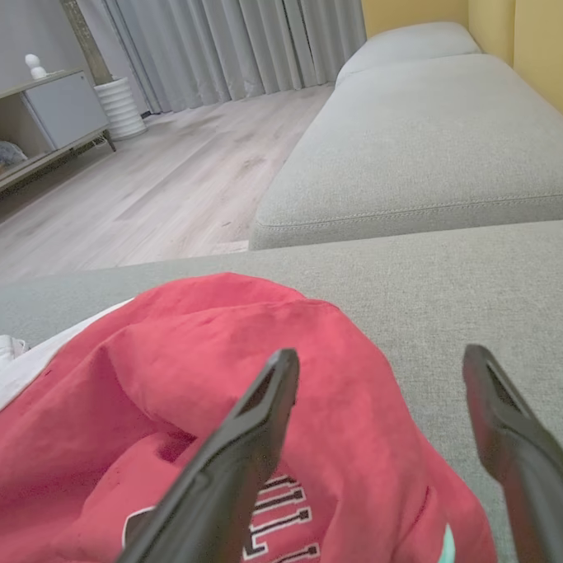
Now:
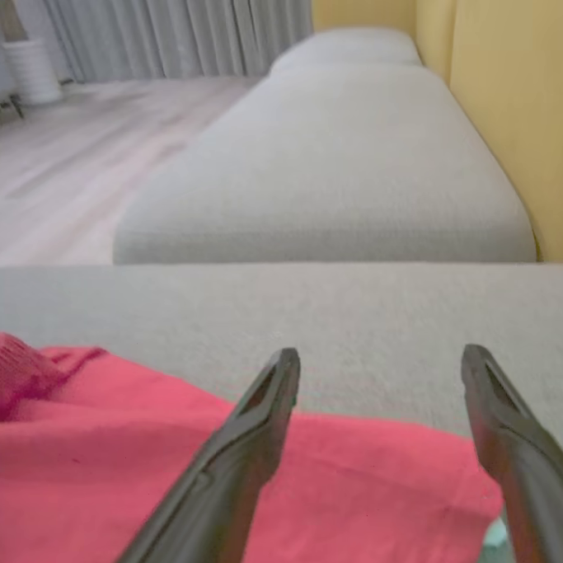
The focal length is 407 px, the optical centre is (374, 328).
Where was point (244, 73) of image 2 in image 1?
[302, 86]
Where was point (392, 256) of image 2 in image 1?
[495, 224]
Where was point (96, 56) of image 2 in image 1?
[169, 88]
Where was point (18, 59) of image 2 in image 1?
[107, 99]
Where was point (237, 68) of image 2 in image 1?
[296, 82]
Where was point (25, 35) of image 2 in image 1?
[110, 77]
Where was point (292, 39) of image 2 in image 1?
[345, 47]
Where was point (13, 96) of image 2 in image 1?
[105, 132]
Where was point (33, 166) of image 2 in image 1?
[134, 191]
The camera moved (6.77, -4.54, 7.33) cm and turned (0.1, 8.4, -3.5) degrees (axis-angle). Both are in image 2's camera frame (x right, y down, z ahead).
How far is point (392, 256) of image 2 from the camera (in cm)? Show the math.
In image 1: (495, 224)
Lens distortion: small
Without the rotation = (495, 224) rotated by (-0.1, -8.4, 3.5) degrees = (438, 234)
Disparity in x = 438 - 392 = 46 px
Pixels from centre = 438 - 374 = 64 px
Depth = (focal length * move right - pixels from centre * move ahead) / disparity = (407 * 6.77 - 64 * 7.33) / 46 = (2755.39 - 469.12) / 46 = 2286.27 / 46 = 49.7 cm
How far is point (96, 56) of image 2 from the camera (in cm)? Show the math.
In image 1: (169, 88)
Lens distortion: too large to triangulate
Depth: about 307.1 cm
